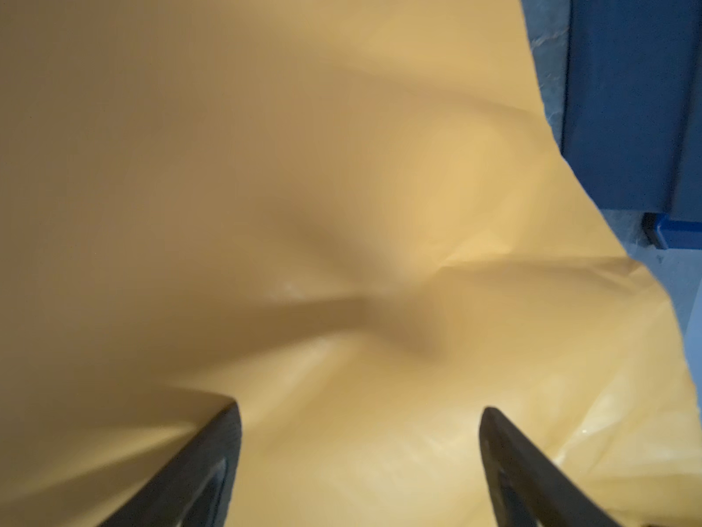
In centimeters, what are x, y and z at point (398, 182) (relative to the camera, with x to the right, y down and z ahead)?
(1.7, -2.7, 10.6)

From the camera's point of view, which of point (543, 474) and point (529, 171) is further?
point (529, 171)

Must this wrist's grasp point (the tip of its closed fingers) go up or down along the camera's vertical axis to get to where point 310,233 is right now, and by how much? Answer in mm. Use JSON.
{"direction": "up", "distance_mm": 59}

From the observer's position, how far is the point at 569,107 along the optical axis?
163mm

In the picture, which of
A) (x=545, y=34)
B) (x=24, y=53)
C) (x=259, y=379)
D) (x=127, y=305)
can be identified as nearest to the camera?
(x=24, y=53)

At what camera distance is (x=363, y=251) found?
0.109 meters

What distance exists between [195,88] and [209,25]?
0.58 inches

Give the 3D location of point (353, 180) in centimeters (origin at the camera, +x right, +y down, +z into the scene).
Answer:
(0.1, -2.6, 10.1)

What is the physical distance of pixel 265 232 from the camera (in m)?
0.095

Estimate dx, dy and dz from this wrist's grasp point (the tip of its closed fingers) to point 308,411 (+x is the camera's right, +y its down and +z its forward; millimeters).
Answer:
(-16, 3, 19)

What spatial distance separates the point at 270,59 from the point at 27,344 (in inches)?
3.64

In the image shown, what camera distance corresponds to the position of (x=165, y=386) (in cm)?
9.0

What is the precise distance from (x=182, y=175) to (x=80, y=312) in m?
0.042

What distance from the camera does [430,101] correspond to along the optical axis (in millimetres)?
106

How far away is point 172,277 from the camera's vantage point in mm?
86

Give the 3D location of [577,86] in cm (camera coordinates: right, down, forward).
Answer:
(12.2, -8.9, 15.8)

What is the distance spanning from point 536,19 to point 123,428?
0.730 feet

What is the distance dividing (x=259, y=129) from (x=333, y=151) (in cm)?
2.3

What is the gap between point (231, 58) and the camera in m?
0.080

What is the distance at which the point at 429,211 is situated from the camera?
11.4cm

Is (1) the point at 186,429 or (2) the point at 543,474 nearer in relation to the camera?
(2) the point at 543,474

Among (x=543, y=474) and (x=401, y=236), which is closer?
(x=543, y=474)

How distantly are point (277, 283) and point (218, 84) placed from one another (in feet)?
0.186

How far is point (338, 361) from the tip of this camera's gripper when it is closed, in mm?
26

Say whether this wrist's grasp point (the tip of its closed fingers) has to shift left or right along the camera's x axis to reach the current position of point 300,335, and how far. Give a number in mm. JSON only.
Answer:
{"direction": "left", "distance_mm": 18}

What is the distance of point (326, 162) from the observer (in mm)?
96

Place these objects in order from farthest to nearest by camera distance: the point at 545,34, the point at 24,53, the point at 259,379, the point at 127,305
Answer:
the point at 545,34
the point at 259,379
the point at 127,305
the point at 24,53
